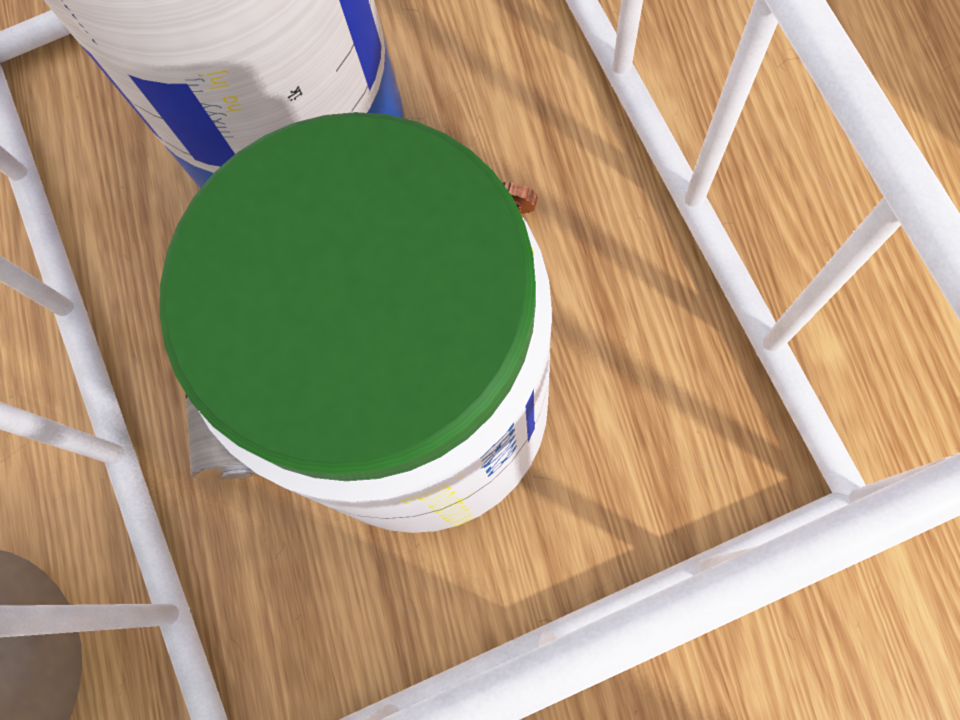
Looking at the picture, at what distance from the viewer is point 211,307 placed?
181 mm

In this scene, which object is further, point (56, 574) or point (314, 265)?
point (56, 574)

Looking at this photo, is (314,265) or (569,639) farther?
(314,265)

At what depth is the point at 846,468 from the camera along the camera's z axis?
27.3 cm

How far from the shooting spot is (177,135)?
0.256 meters

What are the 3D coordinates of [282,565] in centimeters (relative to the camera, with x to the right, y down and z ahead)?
(-6.0, 6.2, 28.7)

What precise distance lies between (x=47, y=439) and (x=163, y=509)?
0.056 metres

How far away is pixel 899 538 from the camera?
16.0cm

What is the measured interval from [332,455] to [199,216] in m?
0.055

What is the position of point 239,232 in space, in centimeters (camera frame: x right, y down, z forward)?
(-4.7, -2.5, 18.5)

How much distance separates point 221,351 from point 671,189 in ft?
0.563

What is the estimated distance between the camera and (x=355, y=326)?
179 mm

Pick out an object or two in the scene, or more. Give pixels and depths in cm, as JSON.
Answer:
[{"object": "jar", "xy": [364, 320], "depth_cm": 17.9}]

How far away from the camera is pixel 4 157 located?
30.0cm

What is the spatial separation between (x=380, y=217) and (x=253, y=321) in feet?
0.103

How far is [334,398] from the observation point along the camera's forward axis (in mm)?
175

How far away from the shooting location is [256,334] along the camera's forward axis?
0.588 ft

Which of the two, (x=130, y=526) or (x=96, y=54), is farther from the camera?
(x=130, y=526)
